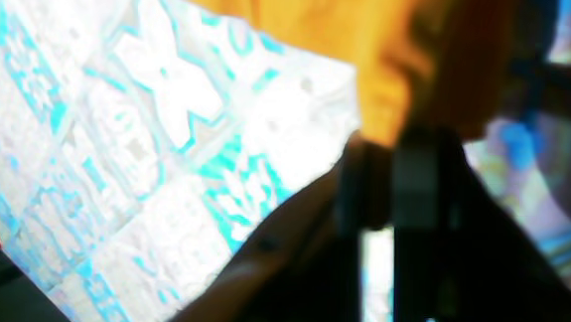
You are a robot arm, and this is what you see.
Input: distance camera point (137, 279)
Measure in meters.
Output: Somewhere near 0.478 m.
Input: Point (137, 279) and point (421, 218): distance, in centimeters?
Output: Estimated: 42.6 cm.
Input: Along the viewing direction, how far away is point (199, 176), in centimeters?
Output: The depth is 32.0 cm.
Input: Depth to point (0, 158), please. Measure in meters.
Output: About 0.636 m from the camera.
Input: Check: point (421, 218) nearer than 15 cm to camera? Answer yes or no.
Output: Yes
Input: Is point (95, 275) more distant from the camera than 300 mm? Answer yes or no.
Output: Yes
